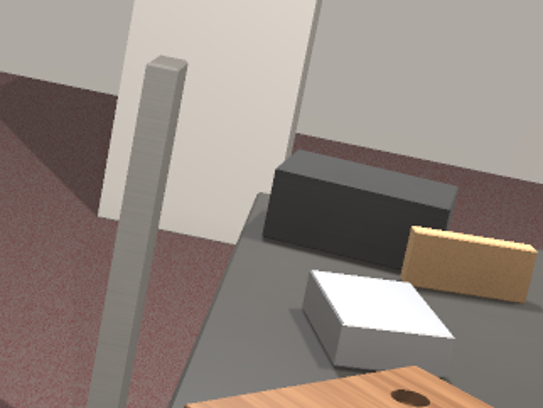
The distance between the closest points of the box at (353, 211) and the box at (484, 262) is 0.010 m.
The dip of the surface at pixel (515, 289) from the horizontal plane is 90 degrees.
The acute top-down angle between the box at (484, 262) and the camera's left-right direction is 5 degrees.
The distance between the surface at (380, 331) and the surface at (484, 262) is 0.154 m.
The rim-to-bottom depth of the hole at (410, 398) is 0.005 m.
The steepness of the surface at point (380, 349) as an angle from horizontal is 90 degrees.
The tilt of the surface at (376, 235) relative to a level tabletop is 90 degrees.
